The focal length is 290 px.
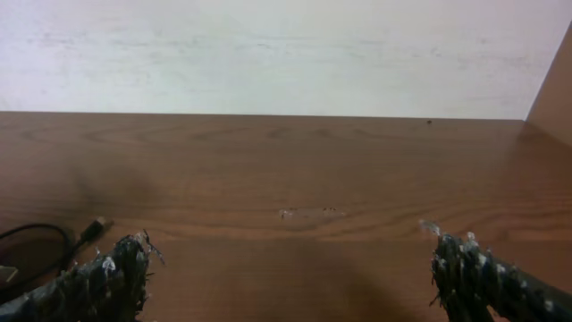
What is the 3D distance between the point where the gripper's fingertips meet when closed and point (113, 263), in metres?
0.050

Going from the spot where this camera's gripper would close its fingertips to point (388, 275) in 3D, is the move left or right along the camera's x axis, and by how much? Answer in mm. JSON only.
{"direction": "right", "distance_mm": 104}

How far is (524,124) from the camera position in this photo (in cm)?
62.2

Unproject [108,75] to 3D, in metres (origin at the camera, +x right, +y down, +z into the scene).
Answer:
(-0.341, -0.164, 0.561)

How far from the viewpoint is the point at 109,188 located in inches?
15.35

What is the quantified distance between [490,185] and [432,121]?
0.759 ft

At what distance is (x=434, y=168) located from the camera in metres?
0.458

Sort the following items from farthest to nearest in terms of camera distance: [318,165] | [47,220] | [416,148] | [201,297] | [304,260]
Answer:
[416,148], [318,165], [47,220], [304,260], [201,297]

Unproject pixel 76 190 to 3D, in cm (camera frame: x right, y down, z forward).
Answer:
(-27.7, 4.0, 38.4)

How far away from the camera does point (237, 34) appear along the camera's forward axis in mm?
531

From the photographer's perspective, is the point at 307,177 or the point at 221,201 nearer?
the point at 221,201

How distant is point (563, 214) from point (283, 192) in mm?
366

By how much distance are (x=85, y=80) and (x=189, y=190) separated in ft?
1.222

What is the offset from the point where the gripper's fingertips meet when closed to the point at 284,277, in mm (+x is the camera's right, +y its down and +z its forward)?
(1, 80, 186)

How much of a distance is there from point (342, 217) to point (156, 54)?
0.453 metres

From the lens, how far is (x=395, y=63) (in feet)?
1.865

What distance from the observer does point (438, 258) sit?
0.298 feet

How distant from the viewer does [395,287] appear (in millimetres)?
275

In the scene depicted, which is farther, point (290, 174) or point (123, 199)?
point (290, 174)

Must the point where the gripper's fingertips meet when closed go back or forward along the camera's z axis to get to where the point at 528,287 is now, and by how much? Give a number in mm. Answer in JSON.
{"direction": "back", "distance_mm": 36}

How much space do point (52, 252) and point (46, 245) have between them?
0.016m

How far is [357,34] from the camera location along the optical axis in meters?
0.538

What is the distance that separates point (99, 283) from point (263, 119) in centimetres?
53.1

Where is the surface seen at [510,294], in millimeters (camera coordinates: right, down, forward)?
(48, 29, 61)

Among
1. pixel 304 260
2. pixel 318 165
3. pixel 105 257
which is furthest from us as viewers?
pixel 318 165

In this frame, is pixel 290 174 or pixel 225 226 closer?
pixel 225 226

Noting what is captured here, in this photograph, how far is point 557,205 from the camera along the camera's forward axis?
0.389 m
